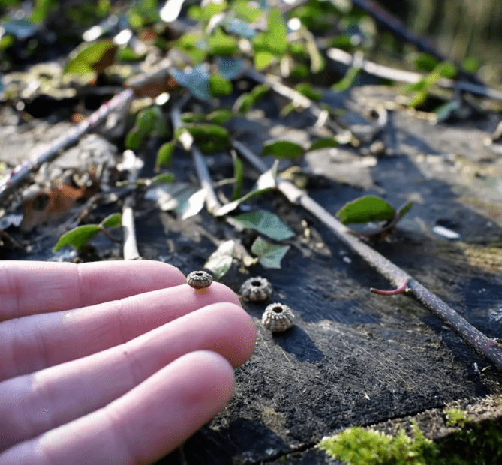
- What distance separates the thin branch @ column 195, row 157 from the green leaf @ column 265, row 224? (Unit: cm) No need to be exact. Digits only.
= 6
- Can you tell me whether the green leaf @ column 265, row 224 or the thin branch @ column 195, row 157 is closer to the camera?
= green leaf
